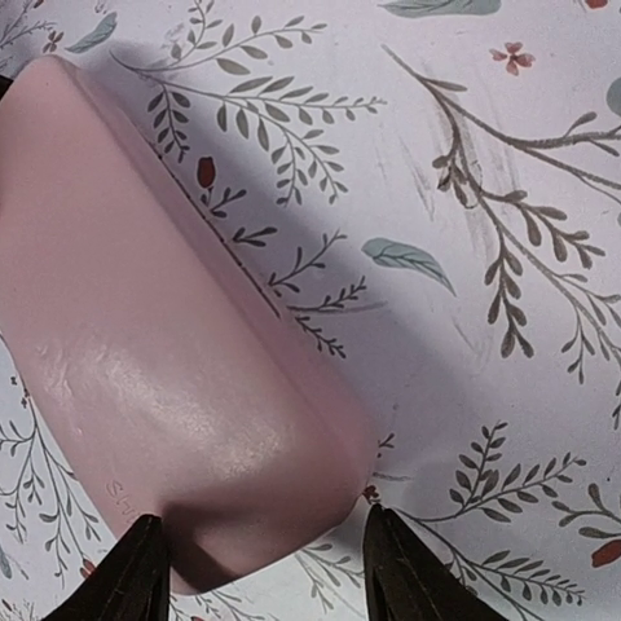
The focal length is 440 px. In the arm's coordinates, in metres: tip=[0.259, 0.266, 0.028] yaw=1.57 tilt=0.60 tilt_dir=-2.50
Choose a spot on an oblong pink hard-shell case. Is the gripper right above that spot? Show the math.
Oblong pink hard-shell case: at (190, 408)
Spot straight below the gripper: (266, 533)
Offset right in the picture ≈ -0.013 m
Offset up in the picture ≈ 0.031 m
Picture right, in the arm's axes = (cos(yaw), sin(yaw)) = (cos(1.57), sin(1.57)) = (0.001, 1.000)
Picture up, in the arm's axes = (-sin(yaw), cos(yaw)) = (-1.000, 0.001)
Move = offset right · picture right + offset up · picture up = -0.013 · (0.001, 1.000) + 0.031 · (-1.000, 0.001) = (-0.031, -0.013) m
Target = tip + move = (0.259, 0.266) + (-0.031, -0.013) = (0.228, 0.253) m
Distance to move = √((-0.031)² + (-0.013)²) = 0.034 m
Lined up (within 0.02 m)? 0.034 ≥ 0.02, so no
